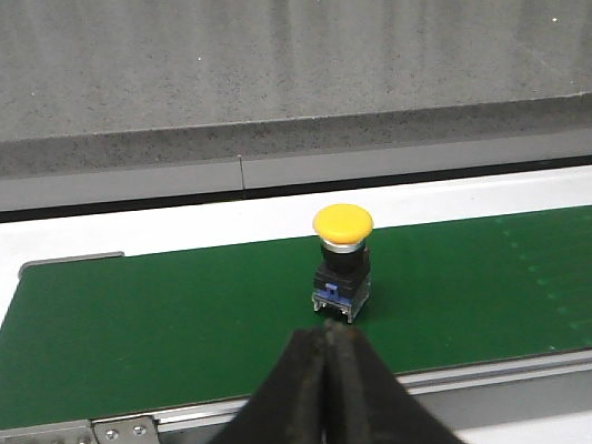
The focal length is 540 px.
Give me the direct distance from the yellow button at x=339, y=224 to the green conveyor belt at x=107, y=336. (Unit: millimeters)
175 mm.
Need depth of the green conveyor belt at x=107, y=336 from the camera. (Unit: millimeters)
367 mm.
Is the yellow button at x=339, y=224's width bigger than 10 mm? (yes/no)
Yes.
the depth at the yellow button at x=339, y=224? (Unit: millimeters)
334 mm.
